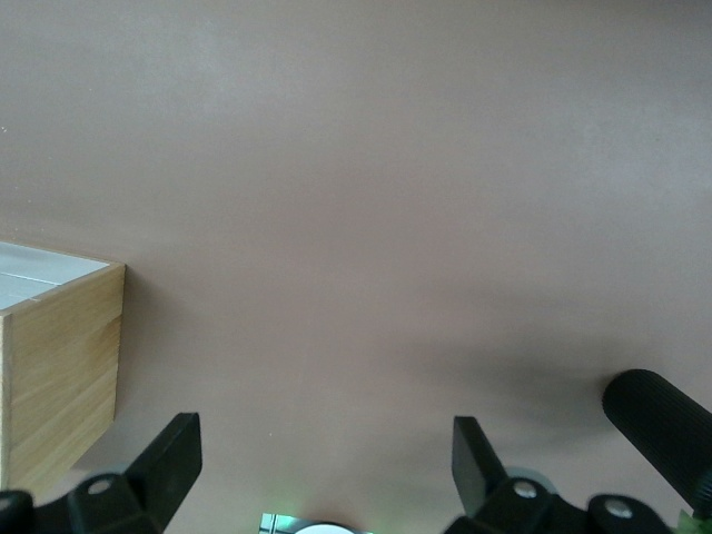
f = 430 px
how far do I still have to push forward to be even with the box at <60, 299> 30.1 centimeters
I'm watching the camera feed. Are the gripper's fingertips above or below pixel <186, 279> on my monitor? below
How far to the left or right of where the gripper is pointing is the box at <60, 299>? 30.9 centimeters left
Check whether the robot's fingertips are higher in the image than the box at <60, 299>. no
